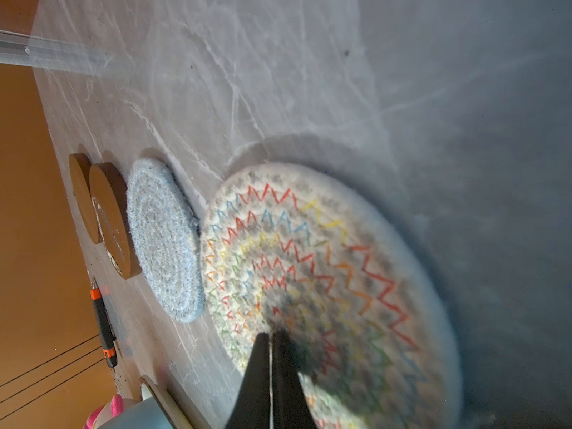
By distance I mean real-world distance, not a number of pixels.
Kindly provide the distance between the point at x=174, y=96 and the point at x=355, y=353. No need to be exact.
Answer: ~129 millimetres
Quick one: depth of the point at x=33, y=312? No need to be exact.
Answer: ~507 millimetres
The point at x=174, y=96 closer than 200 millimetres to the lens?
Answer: yes
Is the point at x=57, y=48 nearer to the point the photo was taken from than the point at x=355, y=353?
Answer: no
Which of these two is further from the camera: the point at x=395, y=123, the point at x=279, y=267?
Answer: the point at x=279, y=267
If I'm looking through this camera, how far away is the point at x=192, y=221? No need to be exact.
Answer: ~130 millimetres
